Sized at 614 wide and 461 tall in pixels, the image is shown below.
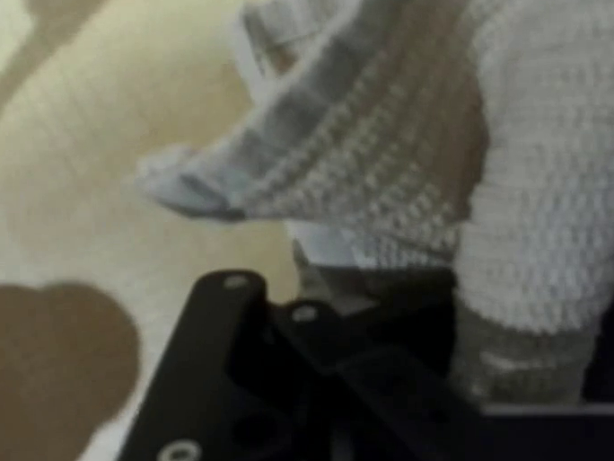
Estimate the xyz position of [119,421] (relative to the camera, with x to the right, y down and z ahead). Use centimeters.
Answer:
(-4.5, 4.6, 16.9)

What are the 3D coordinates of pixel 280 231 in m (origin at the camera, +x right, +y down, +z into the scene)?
(-0.006, 0.000, 0.160)

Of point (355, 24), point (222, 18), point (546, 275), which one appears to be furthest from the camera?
point (222, 18)

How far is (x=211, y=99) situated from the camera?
0.533 ft

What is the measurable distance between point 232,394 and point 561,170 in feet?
0.212

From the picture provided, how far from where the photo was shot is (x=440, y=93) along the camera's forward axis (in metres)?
0.128

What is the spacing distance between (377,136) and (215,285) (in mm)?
43

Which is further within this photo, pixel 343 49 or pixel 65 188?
pixel 65 188

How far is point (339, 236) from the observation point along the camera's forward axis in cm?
14.5

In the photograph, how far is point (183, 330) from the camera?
113 millimetres

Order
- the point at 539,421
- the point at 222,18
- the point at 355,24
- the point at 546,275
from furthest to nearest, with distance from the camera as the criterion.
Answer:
the point at 222,18
the point at 355,24
the point at 546,275
the point at 539,421

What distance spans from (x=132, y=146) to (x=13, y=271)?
0.043m

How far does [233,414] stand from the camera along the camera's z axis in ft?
0.301

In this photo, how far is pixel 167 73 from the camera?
0.165 meters

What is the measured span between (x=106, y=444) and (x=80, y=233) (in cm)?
5.2

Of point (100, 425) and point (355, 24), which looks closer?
point (355, 24)

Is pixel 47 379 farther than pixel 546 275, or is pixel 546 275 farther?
pixel 47 379

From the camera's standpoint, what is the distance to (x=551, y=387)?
114 millimetres

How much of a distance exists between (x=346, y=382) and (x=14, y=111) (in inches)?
4.85

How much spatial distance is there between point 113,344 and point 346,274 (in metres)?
0.063

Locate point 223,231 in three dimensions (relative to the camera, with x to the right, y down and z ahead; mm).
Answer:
(-20, 0, 163)

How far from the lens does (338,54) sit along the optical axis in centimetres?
13.2

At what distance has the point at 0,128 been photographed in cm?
17.3
